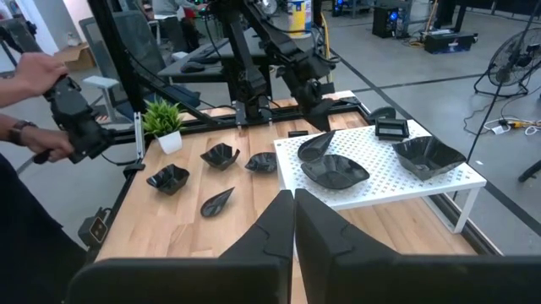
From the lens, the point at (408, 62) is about 366.0 cm away.
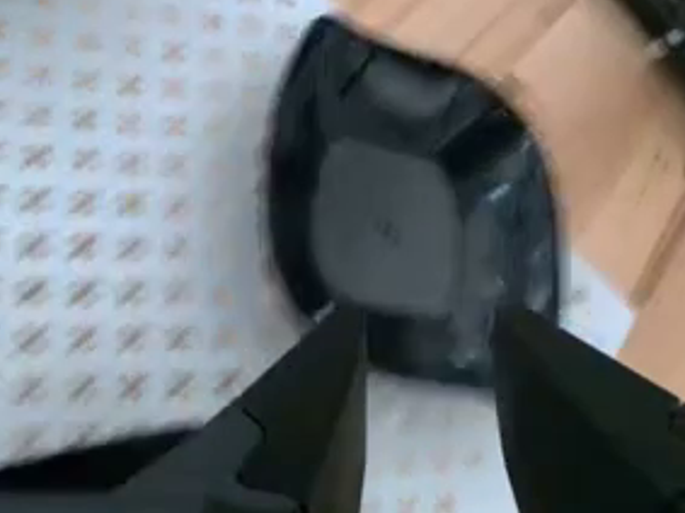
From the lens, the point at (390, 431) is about 20.8 cm away.
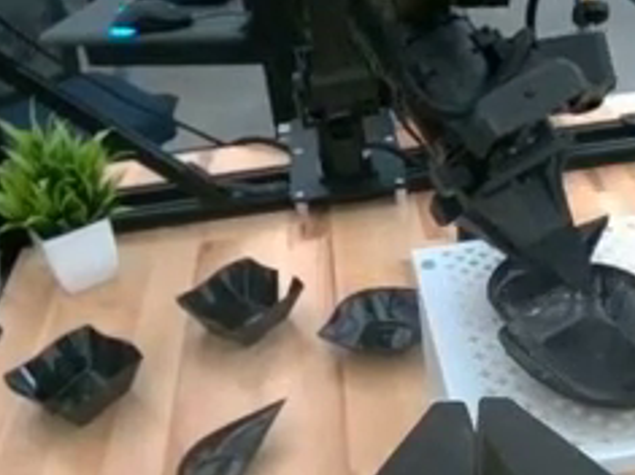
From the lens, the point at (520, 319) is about 47.8 cm away.
